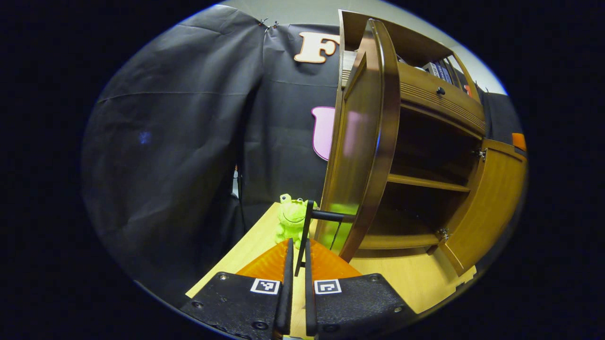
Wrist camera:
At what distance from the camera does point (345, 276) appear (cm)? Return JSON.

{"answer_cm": 6.7}

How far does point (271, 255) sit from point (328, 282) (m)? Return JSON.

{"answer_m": 0.052}

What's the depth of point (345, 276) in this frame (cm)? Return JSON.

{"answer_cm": 6.7}

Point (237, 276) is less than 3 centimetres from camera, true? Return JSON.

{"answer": false}

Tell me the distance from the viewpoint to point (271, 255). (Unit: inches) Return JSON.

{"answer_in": 3.7}

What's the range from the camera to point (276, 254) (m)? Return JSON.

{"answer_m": 0.095}

